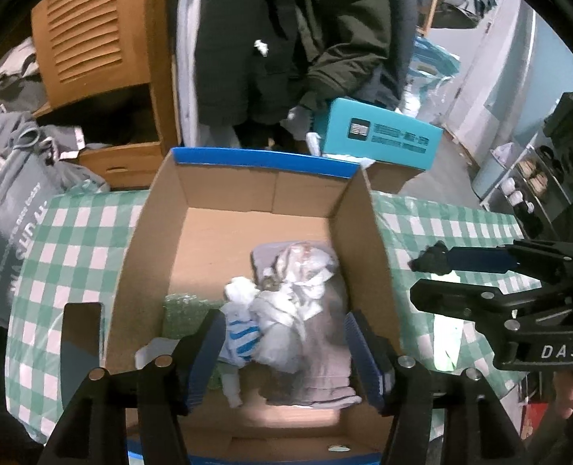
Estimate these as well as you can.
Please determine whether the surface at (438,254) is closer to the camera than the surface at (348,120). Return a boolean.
true

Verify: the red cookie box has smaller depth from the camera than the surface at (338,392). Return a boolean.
I'd need a view that shows the red cookie box, and this one doesn't.

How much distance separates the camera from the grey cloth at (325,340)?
approx. 21.0 cm

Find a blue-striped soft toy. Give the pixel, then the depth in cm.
(242,332), 21.3 cm

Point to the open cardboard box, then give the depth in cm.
(148,237), 21.5 cm

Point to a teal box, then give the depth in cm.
(381,135), 52.6 cm

